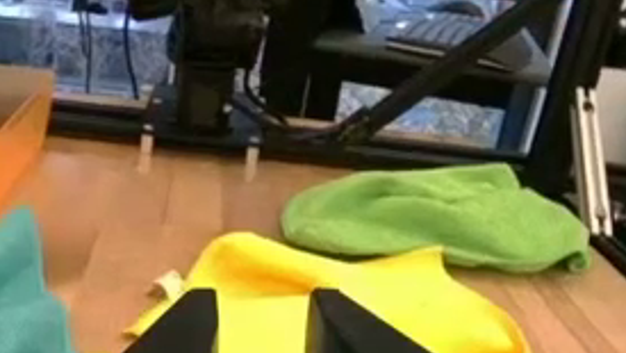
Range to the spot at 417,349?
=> 81mm.
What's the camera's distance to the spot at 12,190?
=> 574mm.
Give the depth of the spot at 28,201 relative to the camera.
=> 558mm.
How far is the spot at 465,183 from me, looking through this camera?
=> 679mm.
